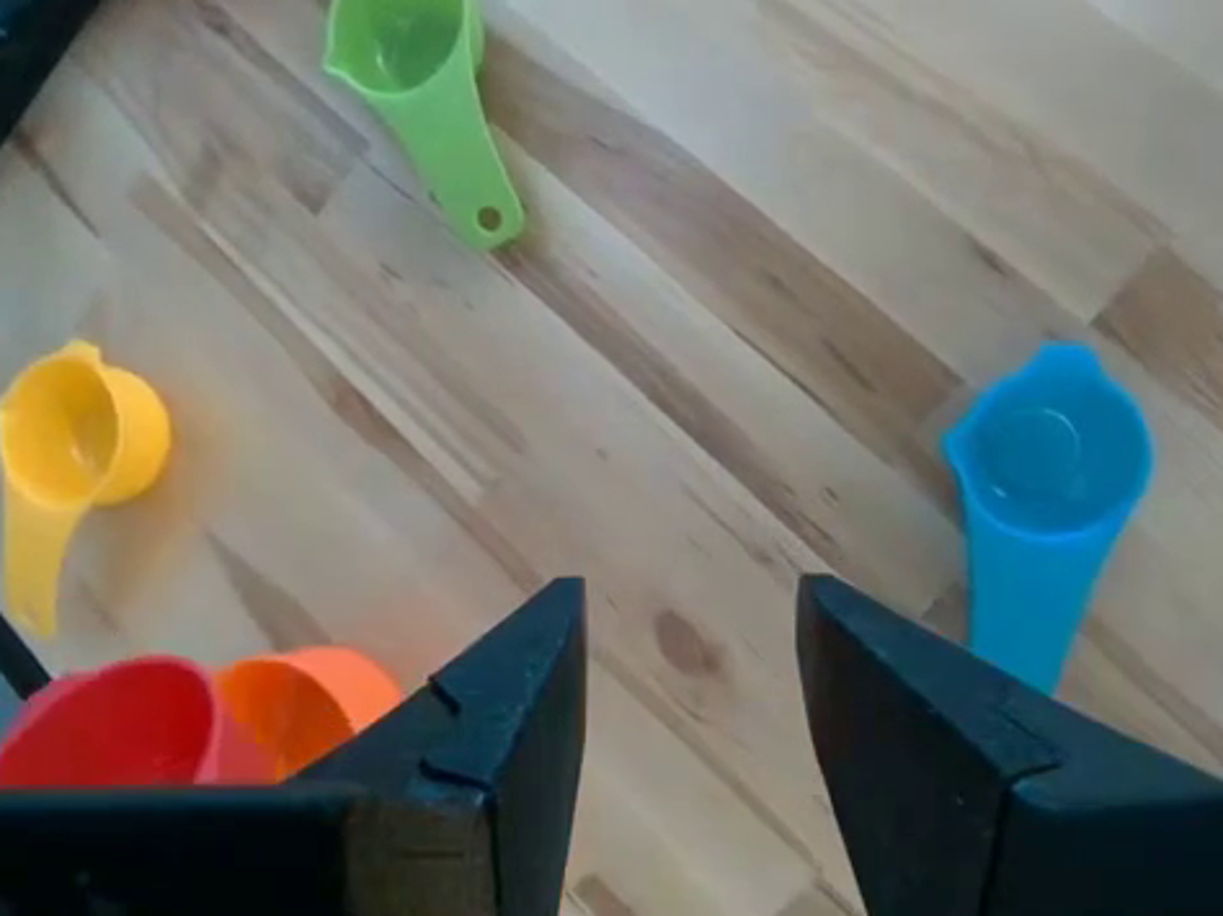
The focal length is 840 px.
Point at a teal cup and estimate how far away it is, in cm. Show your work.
Location: (1048, 470)
Opposite edges: (951, 468), (1116, 542)
Size in the image = √((1116 − 951)² + (542 − 468)²) = 181 px
True size ≈ 5.9 cm
Distance = focal length × true size / size in the image = 840 × 5.9 / 181 = 27.4 cm
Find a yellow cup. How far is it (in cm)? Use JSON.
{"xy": [73, 445], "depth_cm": 41.1}
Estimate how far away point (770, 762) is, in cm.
33.7
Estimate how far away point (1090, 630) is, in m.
0.310
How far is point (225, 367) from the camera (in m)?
0.407
